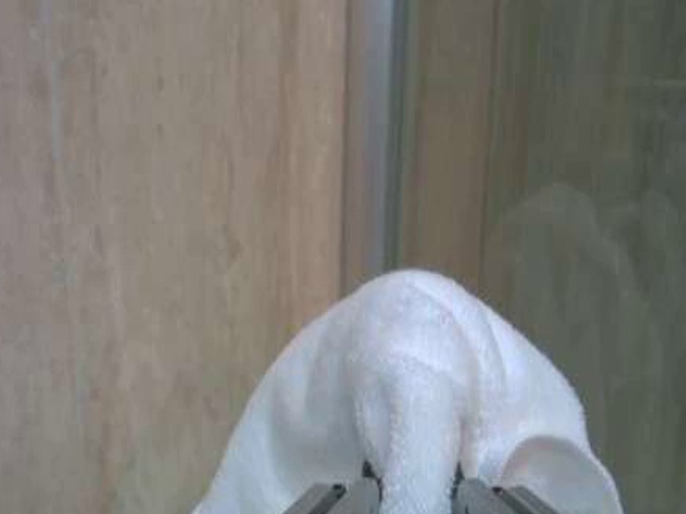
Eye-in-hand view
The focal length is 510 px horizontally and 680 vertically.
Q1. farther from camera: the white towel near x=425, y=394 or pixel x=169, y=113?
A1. pixel x=169, y=113

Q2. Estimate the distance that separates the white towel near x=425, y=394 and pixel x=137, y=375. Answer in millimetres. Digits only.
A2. 191

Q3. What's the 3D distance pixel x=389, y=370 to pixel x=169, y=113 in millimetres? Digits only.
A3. 188

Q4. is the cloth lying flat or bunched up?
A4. It's bunched up and draped in folds at the gripper.

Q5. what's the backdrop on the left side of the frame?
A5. a beige, streaky, wood- or stone-like surface

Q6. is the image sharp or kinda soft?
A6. It's soft and a bit blurry, with little fine detail.

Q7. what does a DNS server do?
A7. It translates domain names into IP addresses so computers can find each other.

